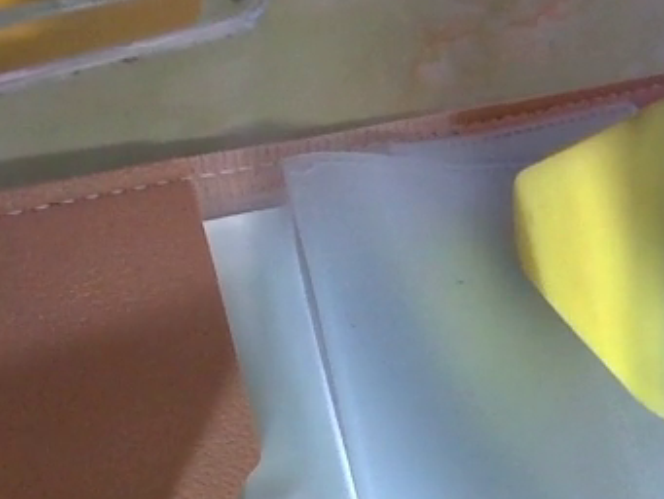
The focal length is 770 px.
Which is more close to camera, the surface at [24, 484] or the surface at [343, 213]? surface at [24, 484]
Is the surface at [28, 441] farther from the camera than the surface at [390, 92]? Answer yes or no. No
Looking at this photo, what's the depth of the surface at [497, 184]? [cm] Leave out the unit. 12.3
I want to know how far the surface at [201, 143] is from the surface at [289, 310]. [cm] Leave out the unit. 2.7
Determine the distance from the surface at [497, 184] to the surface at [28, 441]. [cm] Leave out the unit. 7.8
